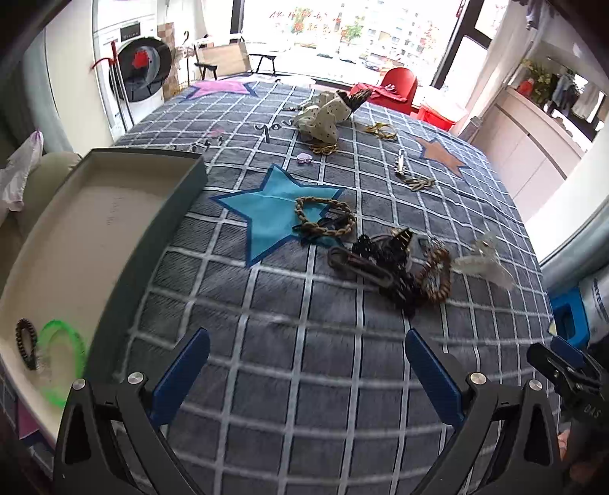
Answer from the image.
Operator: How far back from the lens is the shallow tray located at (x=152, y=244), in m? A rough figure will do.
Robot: I'd say 0.16 m.
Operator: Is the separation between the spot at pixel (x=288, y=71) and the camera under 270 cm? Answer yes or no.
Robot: Yes
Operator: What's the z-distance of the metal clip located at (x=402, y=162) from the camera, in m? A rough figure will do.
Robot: Estimated at 0.30 m.
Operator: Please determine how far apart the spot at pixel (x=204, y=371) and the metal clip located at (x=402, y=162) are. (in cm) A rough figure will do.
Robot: It's about 34 cm.
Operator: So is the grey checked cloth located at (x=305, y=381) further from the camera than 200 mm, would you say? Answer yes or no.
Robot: No
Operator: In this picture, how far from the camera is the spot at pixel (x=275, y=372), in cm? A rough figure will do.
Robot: The spot at pixel (x=275, y=372) sits about 15 cm away.
